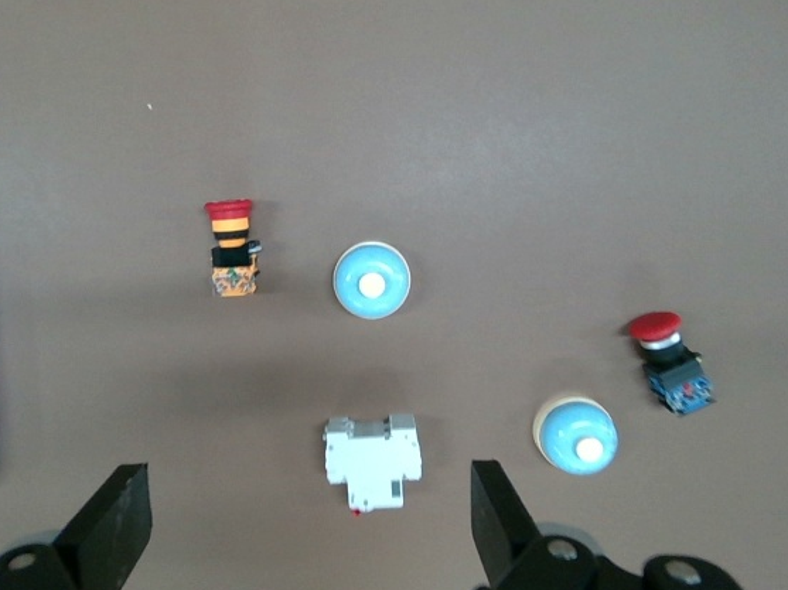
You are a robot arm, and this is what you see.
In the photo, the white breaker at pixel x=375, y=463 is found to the right of the gripper.
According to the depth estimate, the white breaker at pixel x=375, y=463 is 0.443 meters from the camera.
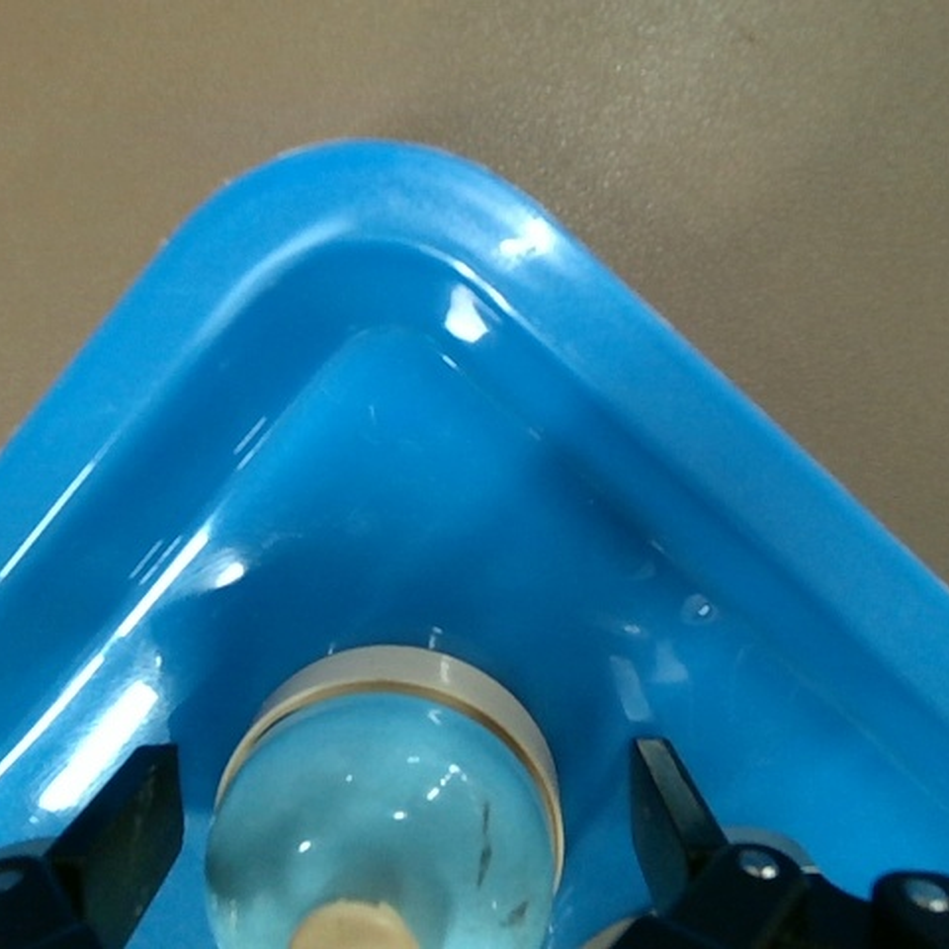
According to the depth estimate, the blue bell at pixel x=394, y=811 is 0.113 meters from the camera.
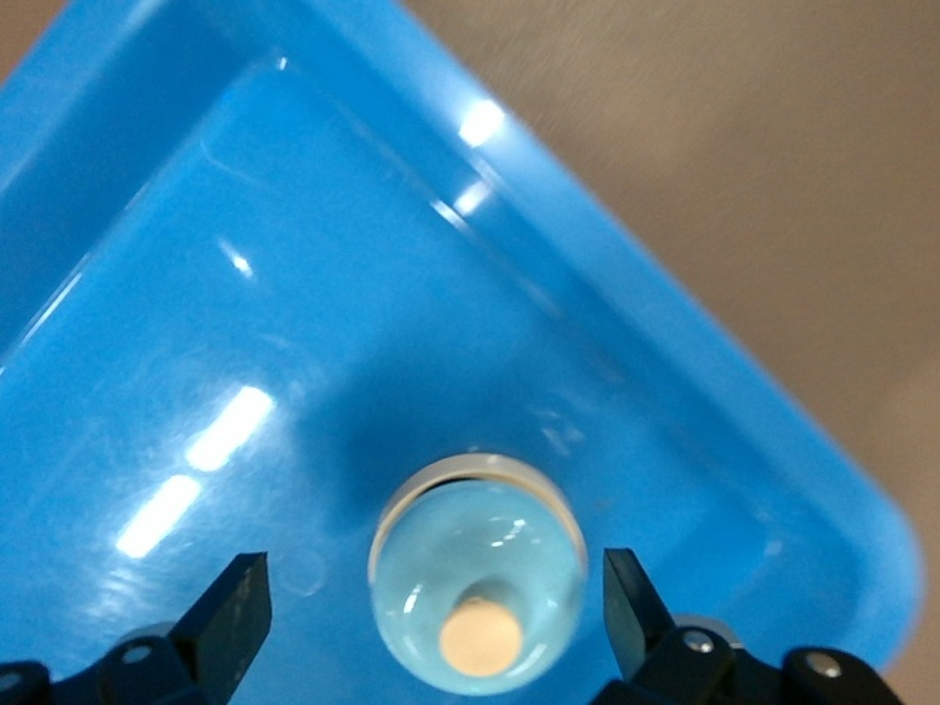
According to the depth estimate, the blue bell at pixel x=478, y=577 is 0.148 meters from the camera.
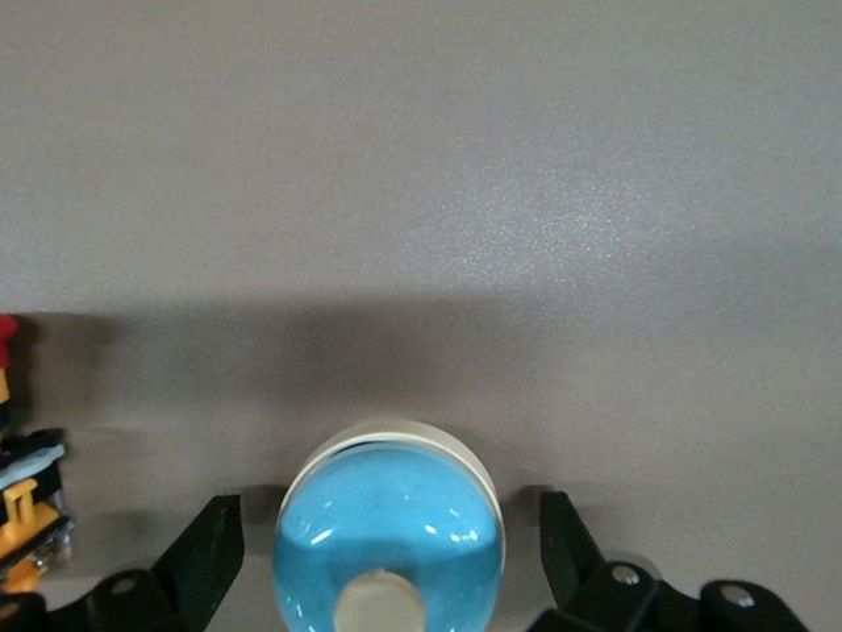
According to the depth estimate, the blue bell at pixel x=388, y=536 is 0.117 meters from the camera.
